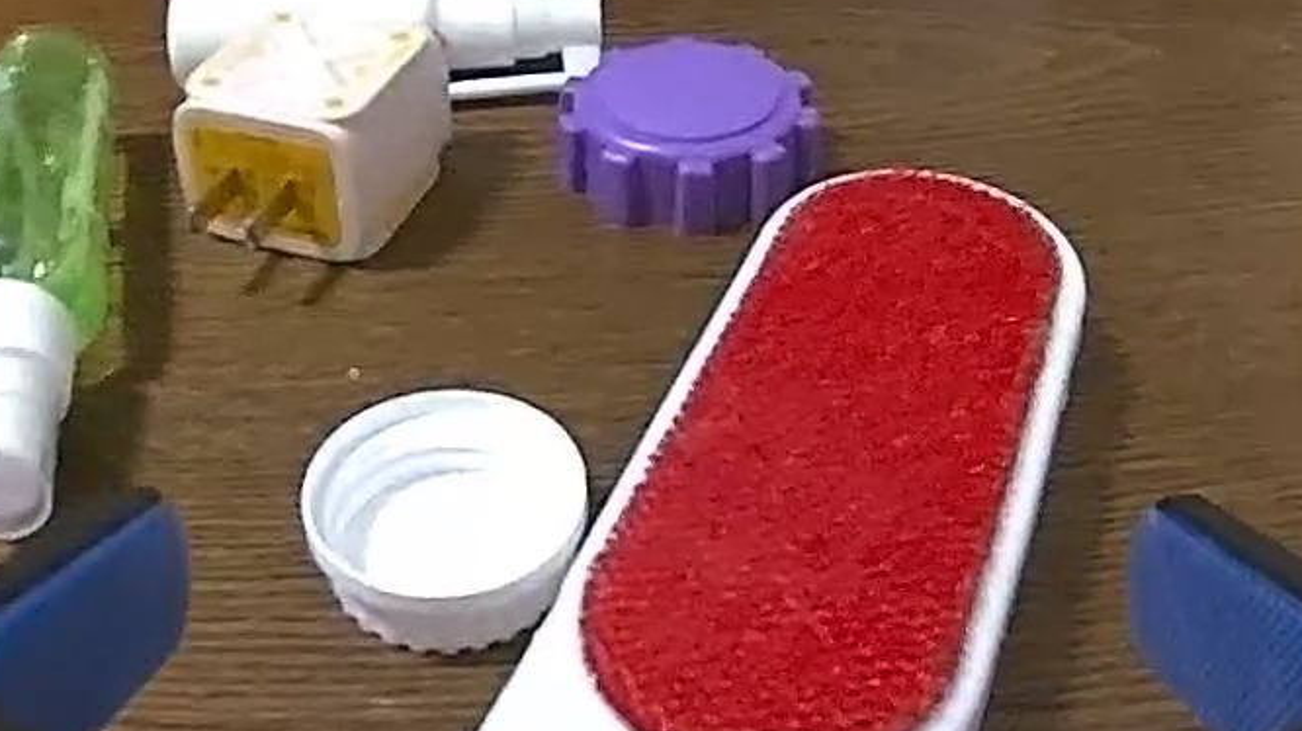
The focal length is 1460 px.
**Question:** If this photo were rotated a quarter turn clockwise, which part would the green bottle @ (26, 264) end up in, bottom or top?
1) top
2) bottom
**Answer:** 1)

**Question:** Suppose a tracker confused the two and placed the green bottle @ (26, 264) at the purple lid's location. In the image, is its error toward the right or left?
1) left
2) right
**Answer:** 2)

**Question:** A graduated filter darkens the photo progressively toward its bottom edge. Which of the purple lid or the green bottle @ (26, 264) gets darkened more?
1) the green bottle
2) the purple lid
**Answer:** 1)

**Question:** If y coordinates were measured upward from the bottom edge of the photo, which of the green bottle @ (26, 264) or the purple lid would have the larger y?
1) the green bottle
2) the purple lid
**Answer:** 2)

